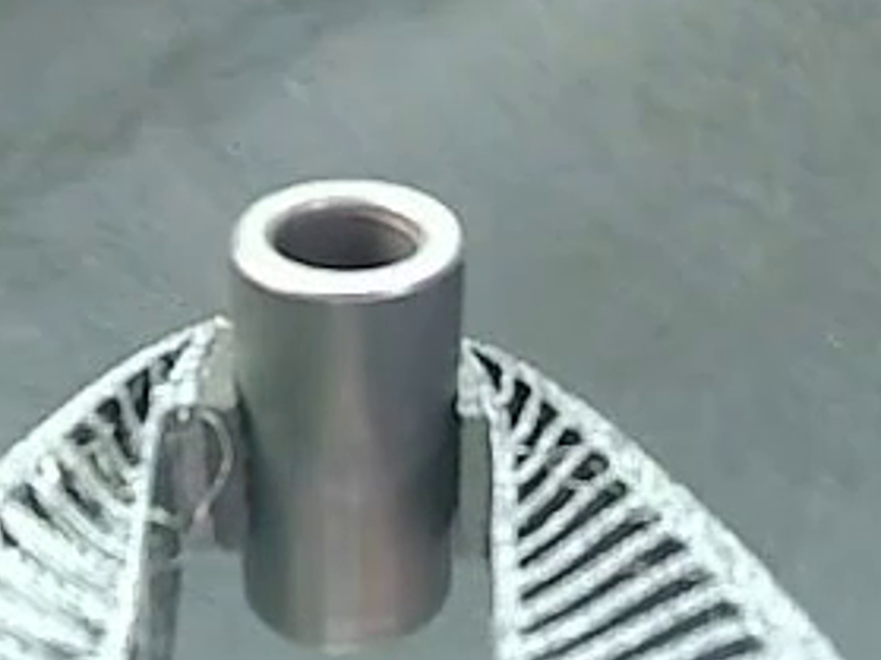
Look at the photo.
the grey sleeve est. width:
1.8 centimetres
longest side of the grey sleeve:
4.1 centimetres
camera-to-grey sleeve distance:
11.6 centimetres
